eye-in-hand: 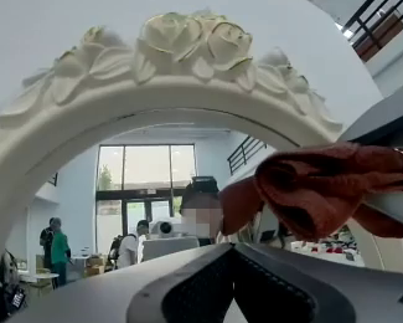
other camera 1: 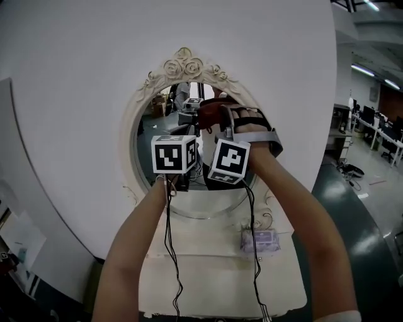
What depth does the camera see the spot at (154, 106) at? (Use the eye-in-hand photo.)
about 15.7 centimetres
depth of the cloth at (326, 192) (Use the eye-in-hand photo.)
about 8.4 centimetres
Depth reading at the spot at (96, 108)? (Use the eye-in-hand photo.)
about 13.2 centimetres
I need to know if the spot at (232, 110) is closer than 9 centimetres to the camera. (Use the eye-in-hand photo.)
no
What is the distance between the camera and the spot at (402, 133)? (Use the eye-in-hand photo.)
about 7.4 centimetres
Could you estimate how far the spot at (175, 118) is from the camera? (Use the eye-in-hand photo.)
about 18.1 centimetres
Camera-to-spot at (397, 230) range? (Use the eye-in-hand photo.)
about 7.5 centimetres
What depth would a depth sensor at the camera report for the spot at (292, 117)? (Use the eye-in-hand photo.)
about 15.9 centimetres
